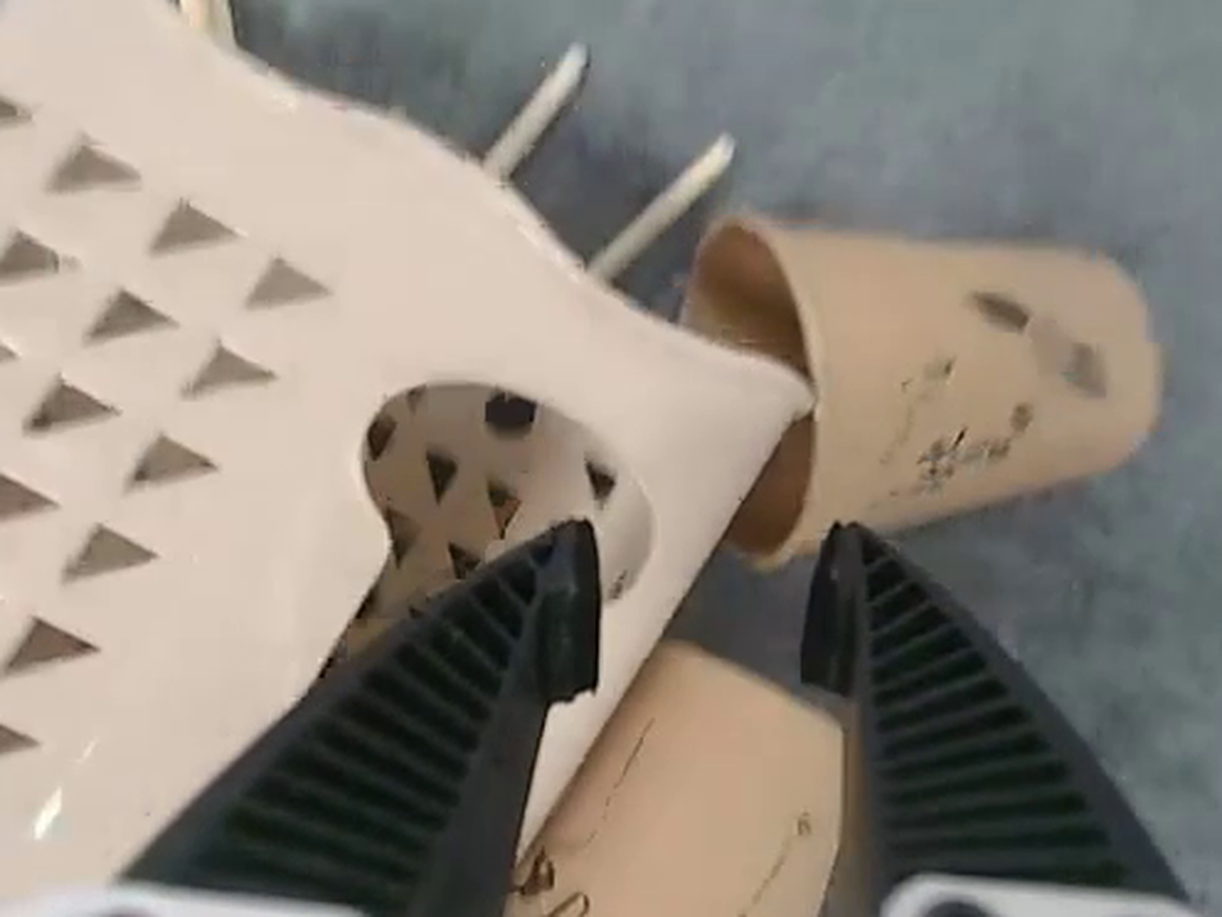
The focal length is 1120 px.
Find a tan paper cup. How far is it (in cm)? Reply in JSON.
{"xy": [984, 370], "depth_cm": 21.7}
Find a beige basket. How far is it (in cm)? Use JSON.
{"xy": [200, 301], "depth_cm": 17.8}
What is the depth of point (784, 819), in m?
0.213
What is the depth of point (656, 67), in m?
0.278
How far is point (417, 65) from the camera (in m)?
0.270
